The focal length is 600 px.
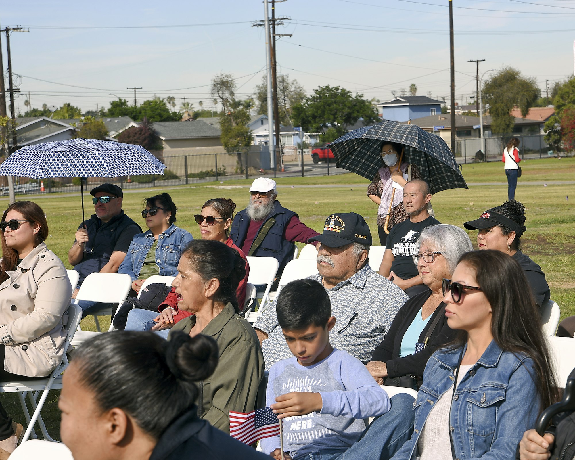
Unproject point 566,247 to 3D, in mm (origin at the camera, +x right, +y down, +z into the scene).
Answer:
(5064, 326, 10914)

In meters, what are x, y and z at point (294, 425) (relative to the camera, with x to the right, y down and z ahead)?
(0.03, 0.89, 2.72)

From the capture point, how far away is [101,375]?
4.63ft

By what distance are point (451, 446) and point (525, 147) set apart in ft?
196

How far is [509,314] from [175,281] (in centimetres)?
172

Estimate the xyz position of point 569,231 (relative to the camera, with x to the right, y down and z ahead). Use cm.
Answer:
(584, 4, 1245)

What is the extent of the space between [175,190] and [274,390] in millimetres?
28069

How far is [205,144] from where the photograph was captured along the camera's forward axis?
61.2m

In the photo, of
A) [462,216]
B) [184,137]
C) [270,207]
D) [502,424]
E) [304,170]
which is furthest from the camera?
[184,137]

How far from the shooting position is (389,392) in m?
2.88

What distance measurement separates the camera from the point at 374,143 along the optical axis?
7.82 metres

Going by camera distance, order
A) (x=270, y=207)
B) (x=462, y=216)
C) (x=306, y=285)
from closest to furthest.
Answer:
(x=306, y=285) < (x=270, y=207) < (x=462, y=216)

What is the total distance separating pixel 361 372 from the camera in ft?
8.79

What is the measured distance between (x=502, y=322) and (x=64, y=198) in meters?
29.2

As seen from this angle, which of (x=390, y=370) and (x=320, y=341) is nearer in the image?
(x=320, y=341)

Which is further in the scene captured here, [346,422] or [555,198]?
[555,198]

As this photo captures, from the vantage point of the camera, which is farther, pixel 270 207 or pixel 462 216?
pixel 462 216

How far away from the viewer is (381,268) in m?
5.83

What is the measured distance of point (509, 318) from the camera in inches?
95.0

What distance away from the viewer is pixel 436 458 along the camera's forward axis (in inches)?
97.7

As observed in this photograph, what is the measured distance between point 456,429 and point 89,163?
551 centimetres

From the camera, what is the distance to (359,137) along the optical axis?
6938 millimetres

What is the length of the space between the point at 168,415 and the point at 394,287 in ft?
8.93
